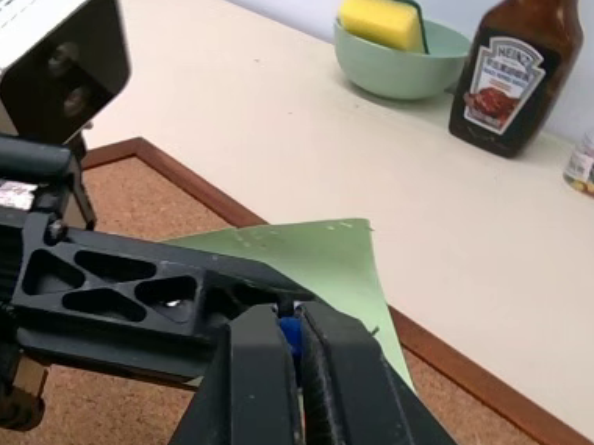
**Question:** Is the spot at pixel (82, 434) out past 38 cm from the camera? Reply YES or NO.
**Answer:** NO

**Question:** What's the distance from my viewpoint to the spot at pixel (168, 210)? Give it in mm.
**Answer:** 397 mm

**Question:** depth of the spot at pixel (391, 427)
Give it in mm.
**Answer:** 67 mm

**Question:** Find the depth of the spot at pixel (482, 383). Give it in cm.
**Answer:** 31 cm

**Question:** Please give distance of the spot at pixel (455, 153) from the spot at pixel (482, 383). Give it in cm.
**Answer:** 32 cm

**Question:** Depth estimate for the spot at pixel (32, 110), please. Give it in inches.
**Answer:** 6 in

